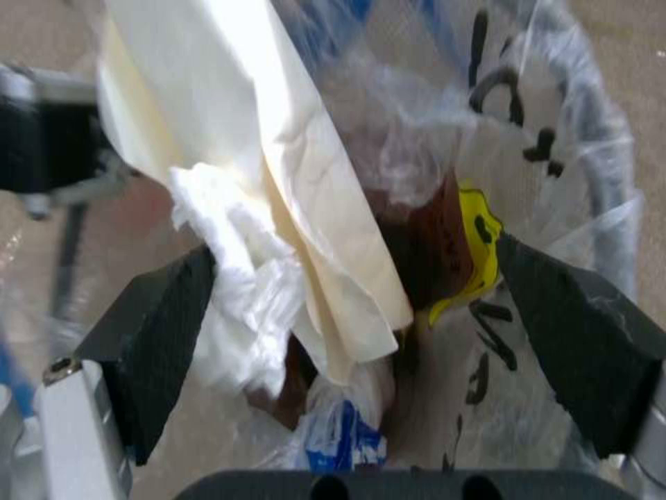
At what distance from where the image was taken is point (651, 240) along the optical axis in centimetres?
57.9

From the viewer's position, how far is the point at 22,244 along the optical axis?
0.60 m

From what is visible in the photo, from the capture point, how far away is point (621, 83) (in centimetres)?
73.2
